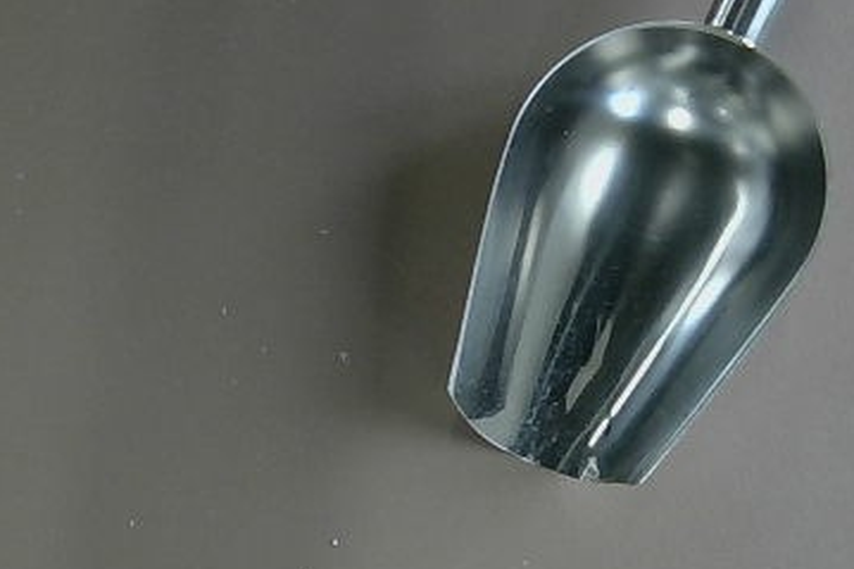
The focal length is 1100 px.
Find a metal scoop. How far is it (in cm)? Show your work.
Location: (657, 201)
Edges: (543, 80), (820, 157)
Size in the image = sqrt((820 - 543)**2 + (157 - 80)**2) = 288 px
Physical size ~ 8.5 cm
Depth = focal length * physical size / size in the image = 1100 * 8.5 / 288 = 32.5 cm
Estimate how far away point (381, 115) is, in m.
0.370
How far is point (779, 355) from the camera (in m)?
0.370
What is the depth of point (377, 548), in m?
0.377
